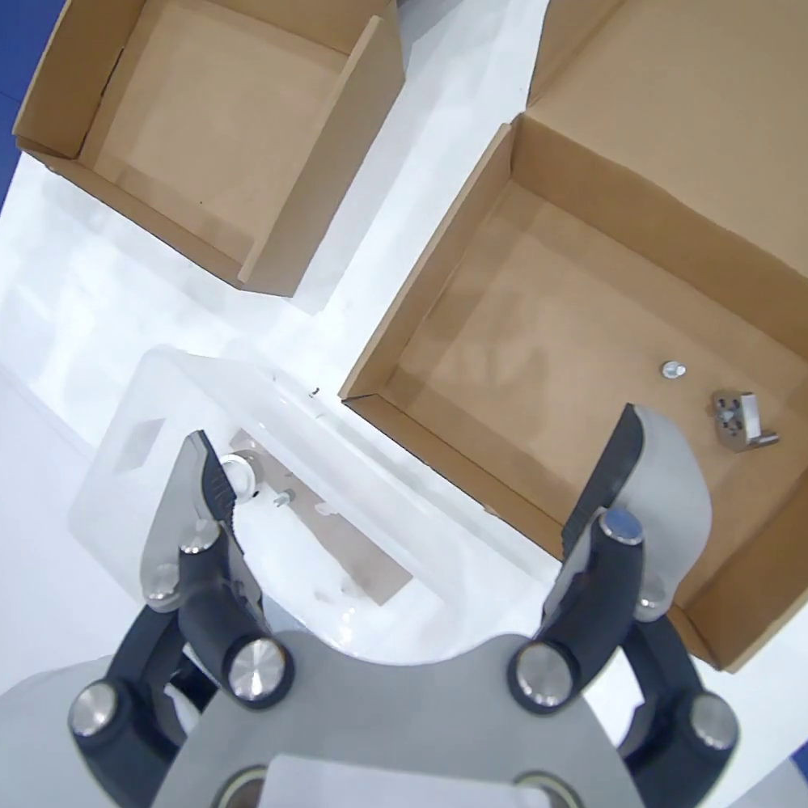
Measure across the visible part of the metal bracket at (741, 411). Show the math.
Real size ≈ 4.0 cm
Opposite edges: (737, 391), (750, 448)
Apparent size = sqrt((750 - 737)^2 + (448 - 391)^2) = 58 px
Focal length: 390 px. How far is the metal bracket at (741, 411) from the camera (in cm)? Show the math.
Distance = focal length * real size / apparent size = 390 * 4.0 / 58 = 26.9 cm
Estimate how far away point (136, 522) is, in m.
0.35
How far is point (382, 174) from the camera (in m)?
0.32
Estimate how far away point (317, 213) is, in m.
0.31
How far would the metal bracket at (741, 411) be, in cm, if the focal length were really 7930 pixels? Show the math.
Distance = focal length * real size / apparent size = 7930 * 4.0 / 58 = 546.9 cm
